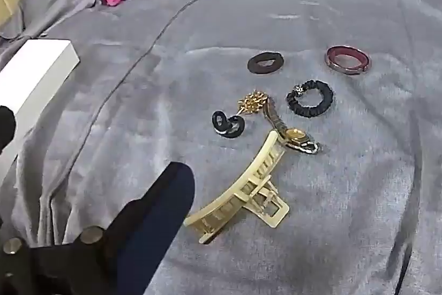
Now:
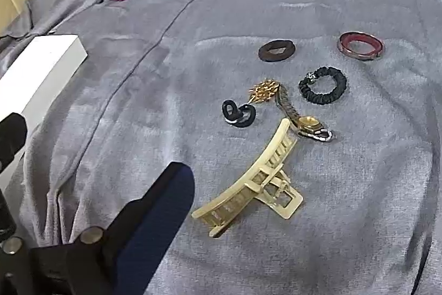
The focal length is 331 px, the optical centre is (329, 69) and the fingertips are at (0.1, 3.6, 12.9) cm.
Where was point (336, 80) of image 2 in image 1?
[322, 94]
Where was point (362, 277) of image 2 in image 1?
[345, 284]
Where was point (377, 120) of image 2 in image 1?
[362, 134]
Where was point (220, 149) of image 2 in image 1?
[210, 158]
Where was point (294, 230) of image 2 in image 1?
[281, 238]
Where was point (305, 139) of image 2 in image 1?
[292, 151]
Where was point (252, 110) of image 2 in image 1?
[240, 121]
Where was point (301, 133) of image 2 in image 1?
[288, 145]
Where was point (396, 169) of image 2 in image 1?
[379, 182]
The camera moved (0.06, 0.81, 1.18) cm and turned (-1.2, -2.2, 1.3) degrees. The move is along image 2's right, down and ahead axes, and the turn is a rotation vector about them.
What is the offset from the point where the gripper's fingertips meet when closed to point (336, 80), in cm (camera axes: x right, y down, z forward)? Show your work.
Same point in image 1: (322, 94)
Lens distortion: small
Without the rotation = (322, 94) rotated by (1.2, 2.2, -1.3) degrees = (335, 87)
Parallax in y = 87 - 80 = 7 px, too small to triangulate
Depth by eye: about 38.9 cm
Right of the camera = (x - centre x) * depth / focal length = (336 - 329) * 38.9 / 331 = 0.8 cm
Down from the camera = (y - centre y) * depth / focal length = (80 - 69) * 38.9 / 331 = 1.3 cm
Offset = (right, down, depth) - fingertips = (0.8, 1.3, 38.9) - (0.1, 3.6, 12.9) = (0.7, -2.3, 26.0) cm
Between the fingers? no
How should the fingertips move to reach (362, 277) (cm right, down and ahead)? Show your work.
Same point in image 1: (345, 284)
Lens distortion: too large to triangulate
Depth by eye: about 21.6 cm
Right of the camera: about 2.6 cm
Down from the camera: about 15.9 cm
Offset = (right, down, depth) - fingertips = (2.6, 15.9, 21.6) - (0.1, 3.6, 12.9) = (2.5, 12.3, 8.7) cm
Between the fingers? no
